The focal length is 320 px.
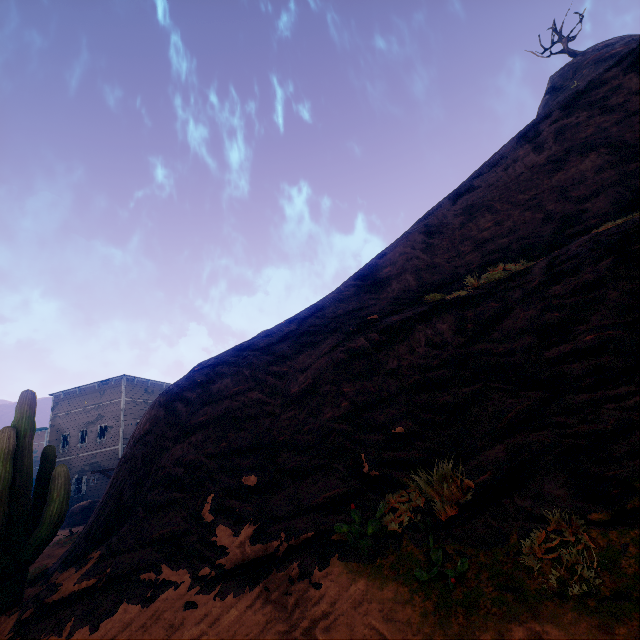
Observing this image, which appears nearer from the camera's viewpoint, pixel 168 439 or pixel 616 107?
pixel 168 439

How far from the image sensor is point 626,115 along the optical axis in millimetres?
9555

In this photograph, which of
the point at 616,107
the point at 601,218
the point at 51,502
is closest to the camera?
the point at 51,502

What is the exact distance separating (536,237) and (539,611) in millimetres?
9520

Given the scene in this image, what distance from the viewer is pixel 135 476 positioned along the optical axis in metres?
8.29

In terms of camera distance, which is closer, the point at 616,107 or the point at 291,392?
the point at 291,392

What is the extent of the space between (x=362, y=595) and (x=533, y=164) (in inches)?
514

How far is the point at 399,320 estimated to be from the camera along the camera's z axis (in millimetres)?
8047

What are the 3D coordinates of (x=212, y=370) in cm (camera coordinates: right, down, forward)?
(-365, 171, 1086)

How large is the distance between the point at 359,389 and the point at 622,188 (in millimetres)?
8858

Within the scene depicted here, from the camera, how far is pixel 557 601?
8.31 ft

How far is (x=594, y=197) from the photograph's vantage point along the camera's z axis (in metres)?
8.90

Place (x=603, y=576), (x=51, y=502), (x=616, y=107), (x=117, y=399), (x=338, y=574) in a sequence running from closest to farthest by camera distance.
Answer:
1. (x=603, y=576)
2. (x=338, y=574)
3. (x=51, y=502)
4. (x=616, y=107)
5. (x=117, y=399)

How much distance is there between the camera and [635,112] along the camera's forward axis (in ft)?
30.9

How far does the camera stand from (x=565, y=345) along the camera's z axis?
17.1 ft

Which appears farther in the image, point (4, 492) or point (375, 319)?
point (375, 319)

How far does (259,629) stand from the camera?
3.27 metres

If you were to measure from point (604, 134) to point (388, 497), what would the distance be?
1230cm

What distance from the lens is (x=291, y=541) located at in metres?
4.47

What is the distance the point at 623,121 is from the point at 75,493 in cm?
3982

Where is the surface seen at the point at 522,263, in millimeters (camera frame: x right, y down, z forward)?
(5453, -1521, 8617)

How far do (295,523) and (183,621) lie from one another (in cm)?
169

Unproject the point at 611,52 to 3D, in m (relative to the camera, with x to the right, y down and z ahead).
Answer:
(14.83, -13.61, 16.28)
